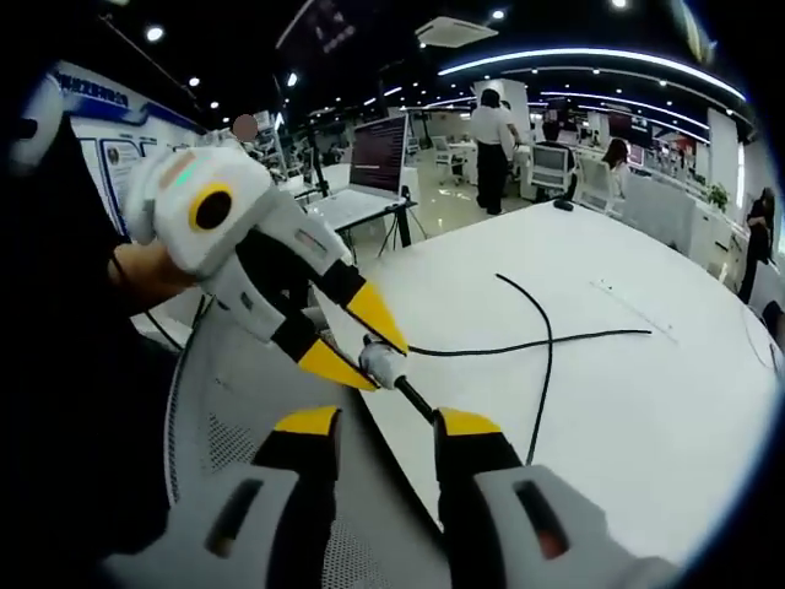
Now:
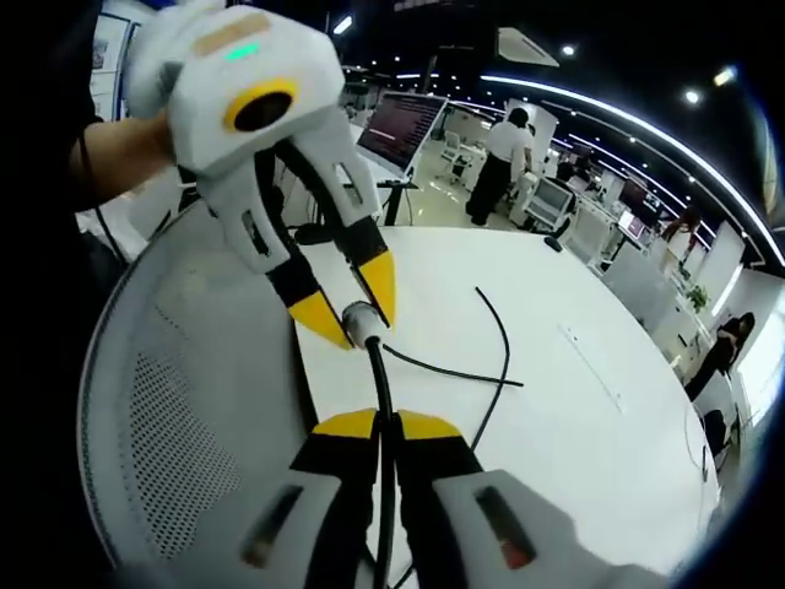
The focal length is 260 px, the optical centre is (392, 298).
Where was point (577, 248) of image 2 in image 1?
[593, 199]
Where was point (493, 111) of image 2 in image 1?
[465, 100]
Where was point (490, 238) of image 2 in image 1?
[499, 224]
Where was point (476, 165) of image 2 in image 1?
[471, 158]
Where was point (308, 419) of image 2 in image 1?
[372, 435]
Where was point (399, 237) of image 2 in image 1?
[415, 255]
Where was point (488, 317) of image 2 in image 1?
[516, 294]
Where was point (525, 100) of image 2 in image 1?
[487, 78]
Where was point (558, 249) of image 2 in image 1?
[570, 208]
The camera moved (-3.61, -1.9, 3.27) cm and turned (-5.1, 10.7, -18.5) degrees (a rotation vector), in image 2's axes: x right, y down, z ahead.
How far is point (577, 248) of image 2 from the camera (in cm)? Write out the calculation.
Same point in image 1: (593, 199)
Lens distortion: too large to triangulate
Depth ≈ 199.9 cm
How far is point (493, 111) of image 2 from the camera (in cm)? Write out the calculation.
Same point in image 1: (465, 100)
Lens distortion: too large to triangulate
Depth ≈ 428.2 cm
